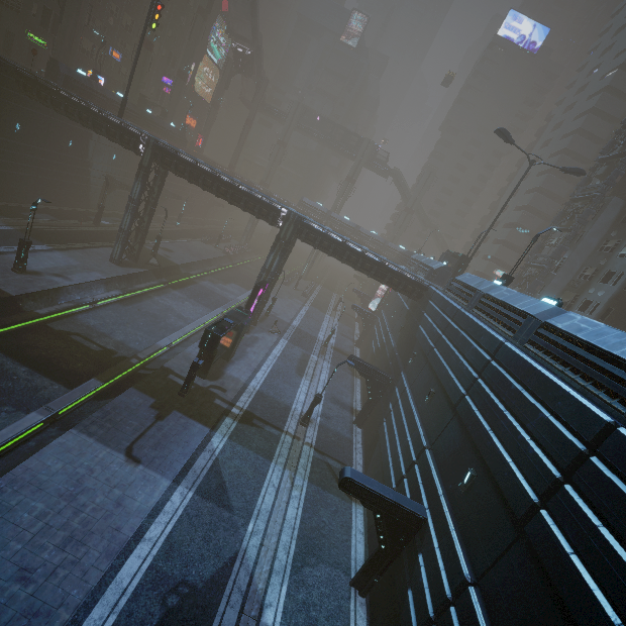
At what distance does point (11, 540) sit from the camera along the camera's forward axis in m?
10.1

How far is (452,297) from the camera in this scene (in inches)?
904

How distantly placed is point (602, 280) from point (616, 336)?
26.6 m

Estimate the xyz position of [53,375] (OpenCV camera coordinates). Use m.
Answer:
(-14.20, 3.38, 17.63)

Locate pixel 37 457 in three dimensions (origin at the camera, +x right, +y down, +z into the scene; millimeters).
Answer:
(-10689, 5617, 12568)

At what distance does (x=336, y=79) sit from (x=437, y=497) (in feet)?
291

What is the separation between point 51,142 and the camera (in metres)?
32.9

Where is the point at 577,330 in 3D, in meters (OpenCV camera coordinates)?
(8.97, 0.59, 11.02)

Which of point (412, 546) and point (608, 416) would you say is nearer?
point (608, 416)

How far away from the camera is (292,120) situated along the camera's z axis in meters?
68.6

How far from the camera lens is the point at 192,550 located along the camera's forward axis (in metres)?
12.3

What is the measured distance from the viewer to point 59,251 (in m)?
27.7

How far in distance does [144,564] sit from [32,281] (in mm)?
20722

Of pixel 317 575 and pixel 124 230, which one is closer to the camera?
pixel 317 575

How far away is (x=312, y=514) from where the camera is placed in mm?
16259

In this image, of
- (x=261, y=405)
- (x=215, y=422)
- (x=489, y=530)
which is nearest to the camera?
(x=489, y=530)

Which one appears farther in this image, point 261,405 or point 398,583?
point 261,405

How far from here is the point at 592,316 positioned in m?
28.5

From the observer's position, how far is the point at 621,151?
103ft

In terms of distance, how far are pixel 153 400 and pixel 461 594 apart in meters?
16.0

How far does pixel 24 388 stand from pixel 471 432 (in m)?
20.9

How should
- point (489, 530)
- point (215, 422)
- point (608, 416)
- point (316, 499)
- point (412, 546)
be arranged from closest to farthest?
point (608, 416) → point (489, 530) → point (412, 546) → point (316, 499) → point (215, 422)

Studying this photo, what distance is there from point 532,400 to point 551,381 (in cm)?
87
